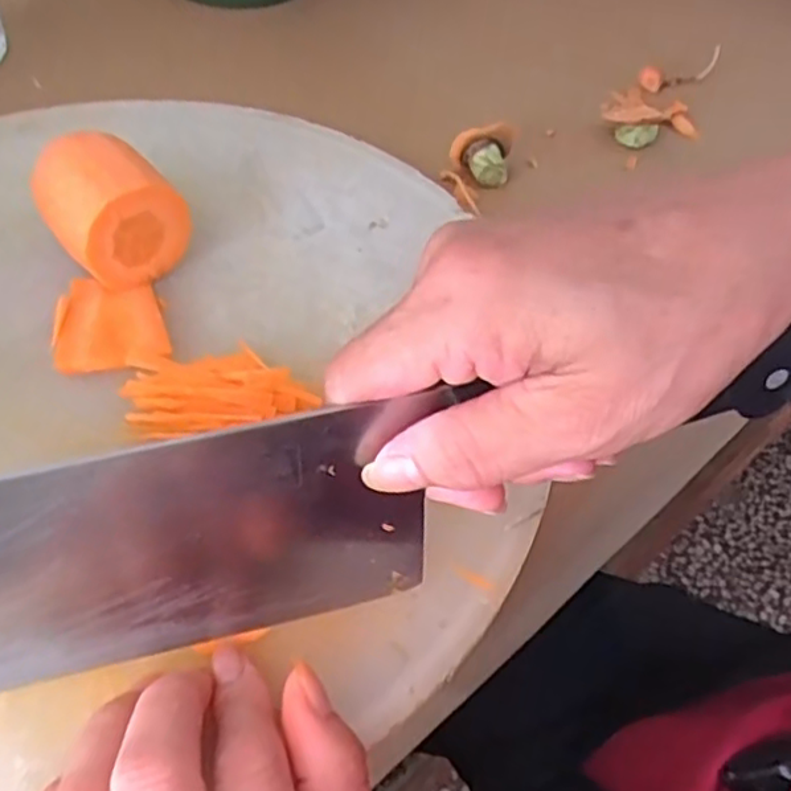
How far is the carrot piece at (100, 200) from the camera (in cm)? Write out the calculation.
Opposite edges: (45, 145), (171, 269)
Physical size ≈ 7.3 cm
Apparent size = √((171 − 45)² + (269 − 145)²) = 177 px
Focal length ≈ 760 px
Distance = focal length × physical size ÷ apparent size = 760 × 7.3 ÷ 177 = 31.3 cm
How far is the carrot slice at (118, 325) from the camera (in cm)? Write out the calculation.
Opposite edges: (51, 342), (171, 343)
Physical size ≈ 4.7 cm
Apparent size = √((171 − 51)² + (343 − 342)²) = 120 px
Distance = focal length × physical size ÷ apparent size = 760 × 4.7 ÷ 120 = 29.8 cm
